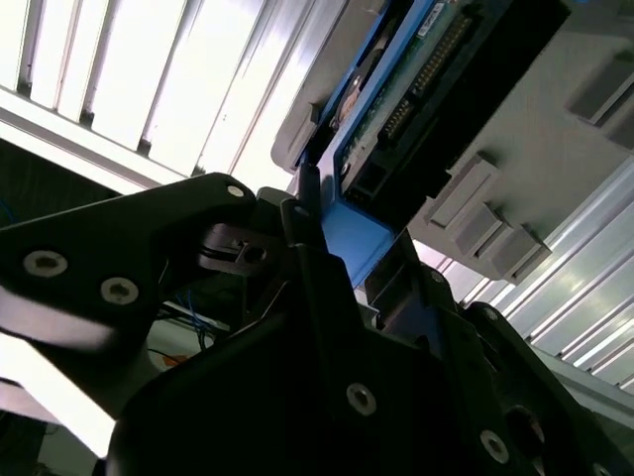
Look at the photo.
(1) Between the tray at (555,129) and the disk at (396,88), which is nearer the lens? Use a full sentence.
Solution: The disk at (396,88) and the tray at (555,129) differ in depth, and the closer of them is the disk.
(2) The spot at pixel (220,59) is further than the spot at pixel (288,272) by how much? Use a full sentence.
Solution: The front-to-back separation from the spot at pixel (288,272) back to the spot at pixel (220,59) is 14.8 centimetres.
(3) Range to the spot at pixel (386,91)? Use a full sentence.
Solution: The depth of the spot at pixel (386,91) is 12.2 centimetres.
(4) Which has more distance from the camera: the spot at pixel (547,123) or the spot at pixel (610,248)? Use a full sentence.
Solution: Out of the spot at pixel (610,248) and the spot at pixel (547,123), the one further from the camera is the spot at pixel (610,248).
